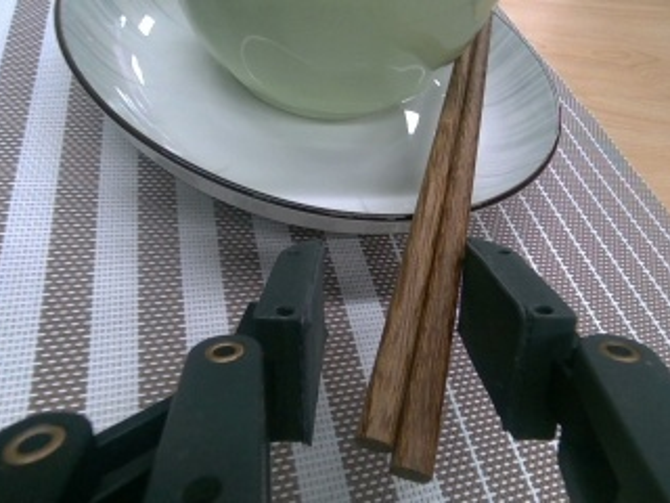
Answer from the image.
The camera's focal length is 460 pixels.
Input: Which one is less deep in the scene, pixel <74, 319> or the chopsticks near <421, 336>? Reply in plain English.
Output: The chopsticks near <421, 336> is the nearer one.
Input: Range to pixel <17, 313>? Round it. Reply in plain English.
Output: The camera is 0.12 m from pixel <17, 313>.
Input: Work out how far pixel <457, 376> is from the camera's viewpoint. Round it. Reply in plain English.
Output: I'd estimate 0.13 m.
